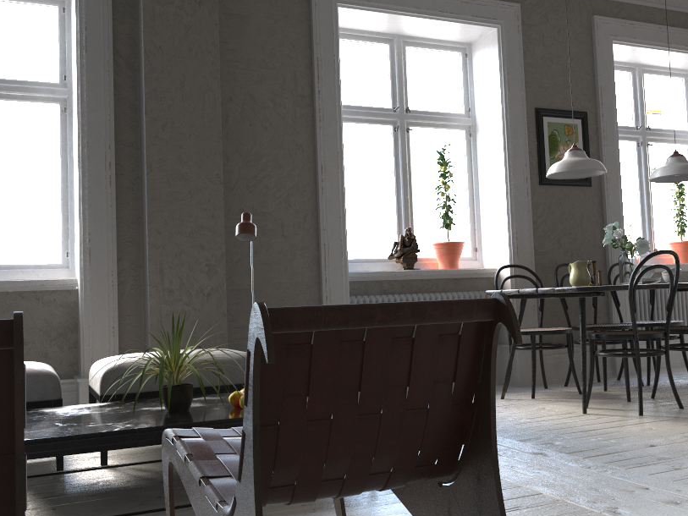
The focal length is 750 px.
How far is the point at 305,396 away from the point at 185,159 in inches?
134

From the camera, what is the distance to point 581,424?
13.0 ft

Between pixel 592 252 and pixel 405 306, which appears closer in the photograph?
pixel 405 306

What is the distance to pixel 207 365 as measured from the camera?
3645 millimetres

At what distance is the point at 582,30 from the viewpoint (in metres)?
6.15

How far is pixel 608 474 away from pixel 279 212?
281 cm

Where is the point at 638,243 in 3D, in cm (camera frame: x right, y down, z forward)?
(184, -9, 466)

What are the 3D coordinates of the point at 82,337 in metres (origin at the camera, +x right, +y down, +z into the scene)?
(-1.54, 0.47, 4.45)

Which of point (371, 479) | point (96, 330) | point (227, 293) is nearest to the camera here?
point (371, 479)

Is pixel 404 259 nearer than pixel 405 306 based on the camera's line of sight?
No

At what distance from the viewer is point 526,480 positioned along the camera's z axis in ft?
9.35

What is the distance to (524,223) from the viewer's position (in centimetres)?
575

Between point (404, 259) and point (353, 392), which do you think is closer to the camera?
point (353, 392)

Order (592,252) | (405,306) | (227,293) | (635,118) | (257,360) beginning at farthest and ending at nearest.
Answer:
(635,118), (592,252), (227,293), (405,306), (257,360)

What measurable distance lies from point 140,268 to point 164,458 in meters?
2.70

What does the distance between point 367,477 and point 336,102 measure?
3.96 metres

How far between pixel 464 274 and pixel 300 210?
146 cm

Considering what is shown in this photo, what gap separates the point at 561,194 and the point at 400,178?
51.3 inches

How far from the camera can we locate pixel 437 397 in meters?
1.50

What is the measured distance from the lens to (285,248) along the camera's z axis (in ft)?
16.4

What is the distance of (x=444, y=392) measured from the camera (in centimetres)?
151

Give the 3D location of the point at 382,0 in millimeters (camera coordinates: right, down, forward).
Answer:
(274, -1856, 5373)

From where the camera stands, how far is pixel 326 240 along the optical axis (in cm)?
508
